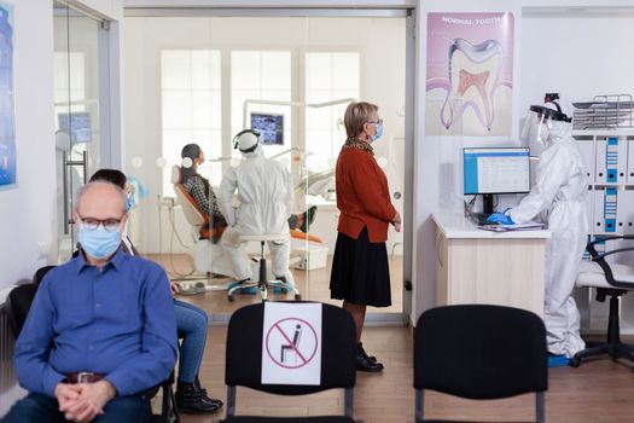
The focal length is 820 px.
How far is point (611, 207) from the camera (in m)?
5.598
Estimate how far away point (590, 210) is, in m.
5.609
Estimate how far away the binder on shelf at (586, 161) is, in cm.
551.6
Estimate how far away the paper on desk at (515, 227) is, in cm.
473.0
